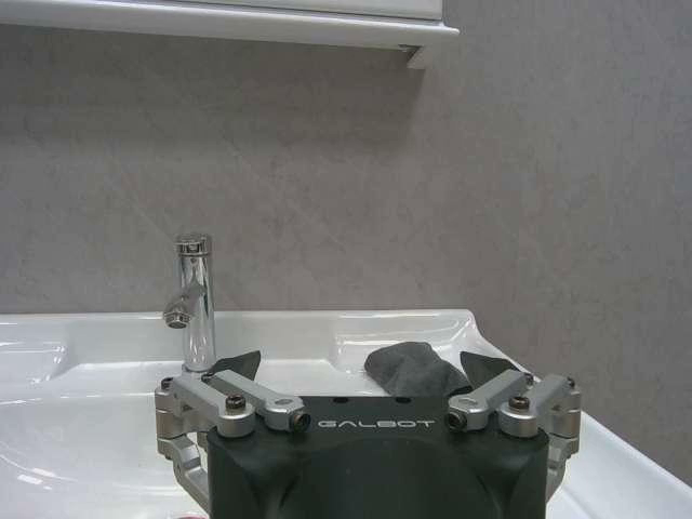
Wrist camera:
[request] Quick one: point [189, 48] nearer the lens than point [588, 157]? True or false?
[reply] true
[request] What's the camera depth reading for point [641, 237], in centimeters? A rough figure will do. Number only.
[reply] 66
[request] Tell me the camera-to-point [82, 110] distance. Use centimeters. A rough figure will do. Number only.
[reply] 55
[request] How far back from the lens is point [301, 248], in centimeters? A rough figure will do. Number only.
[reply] 60
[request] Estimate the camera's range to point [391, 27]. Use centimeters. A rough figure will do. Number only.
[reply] 47
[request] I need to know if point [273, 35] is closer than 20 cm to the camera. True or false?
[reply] false
